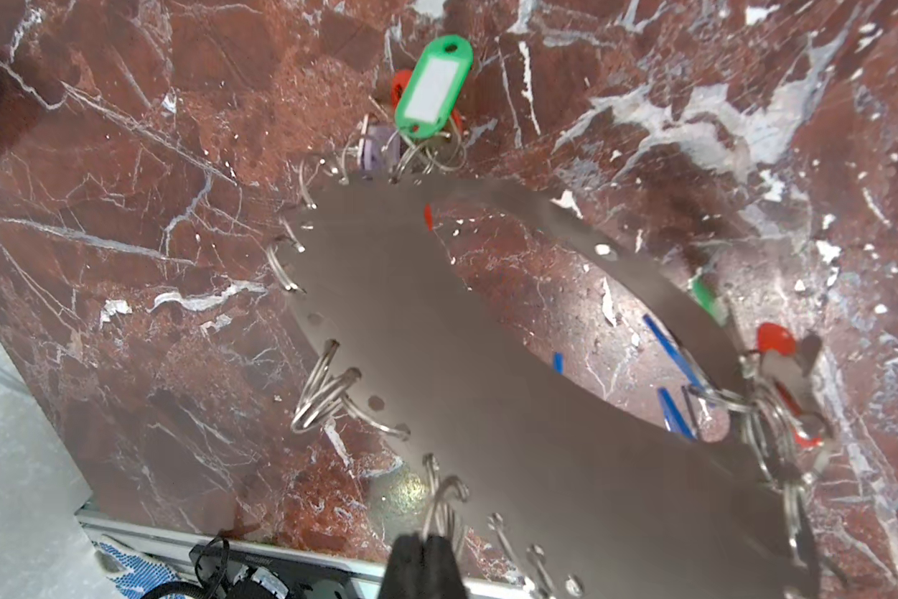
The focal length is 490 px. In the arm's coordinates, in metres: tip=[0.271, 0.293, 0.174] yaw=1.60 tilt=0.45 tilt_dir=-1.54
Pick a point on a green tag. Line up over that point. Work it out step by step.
Green tag: at (445, 63)
Where the gripper would land: (560, 248)
Gap right in the picture ≈ -0.041 m
Gap up in the picture ≈ 0.075 m
Picture right, in the arm's axes = (cos(yaw), sin(yaw)) = (cos(1.60), sin(1.60)) = (-0.029, 1.000)
Picture up, in the arm's axes = (-sin(yaw), cos(yaw)) = (-1.000, -0.029)
Move = gap right × picture right + gap up × picture up = -0.041 × (-0.029, 1.000) + 0.075 × (-1.000, -0.029) = (-0.074, -0.043) m
Target = tip + move = (0.271, 0.293) + (-0.074, -0.043) = (0.197, 0.250) m
Length of the move = √((-0.074)² + (-0.043)²) = 0.086 m
Lined up before moving (within 0.02 m)? 0.086 ≥ 0.02, so no
